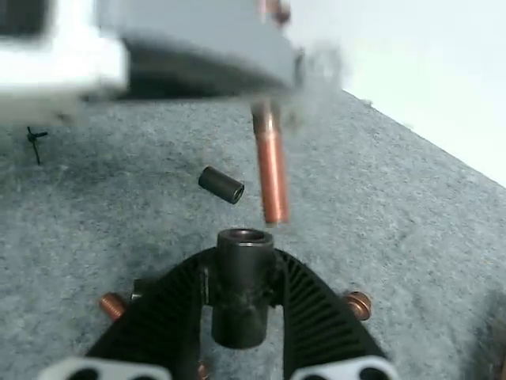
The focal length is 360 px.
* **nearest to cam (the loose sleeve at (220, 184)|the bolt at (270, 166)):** The bolt.
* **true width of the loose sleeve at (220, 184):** 18 millimetres.
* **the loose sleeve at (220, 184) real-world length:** 36 millimetres.
